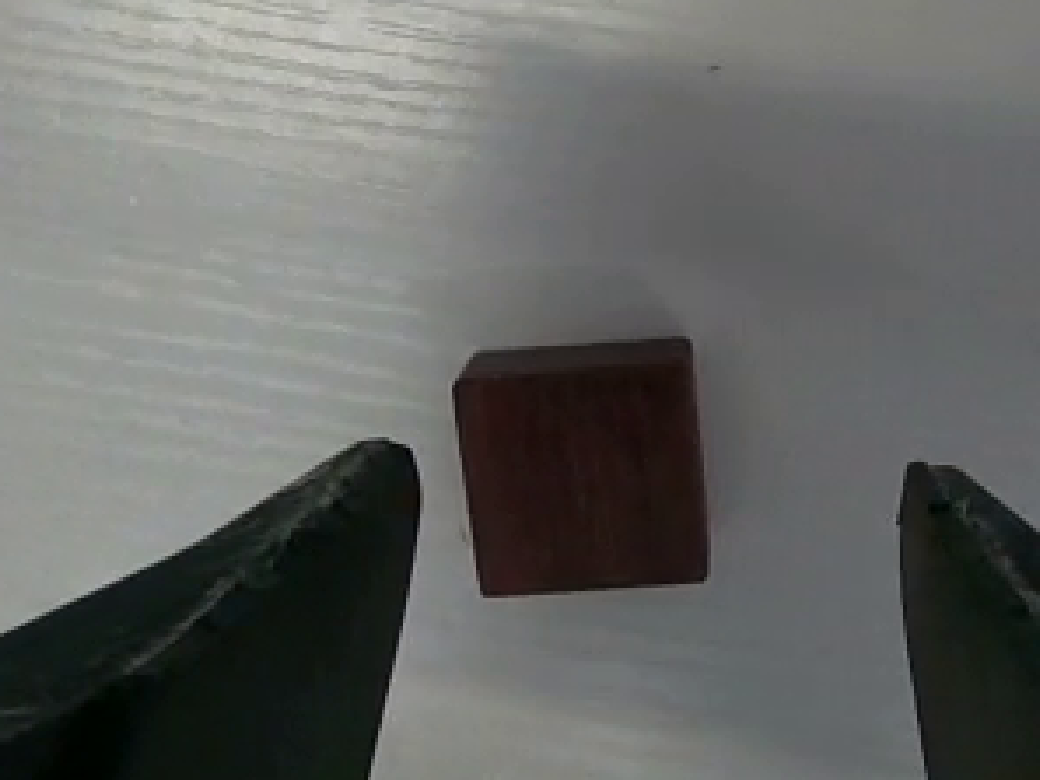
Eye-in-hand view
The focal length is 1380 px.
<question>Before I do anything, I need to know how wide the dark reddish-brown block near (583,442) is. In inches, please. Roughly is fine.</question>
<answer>1in.</answer>
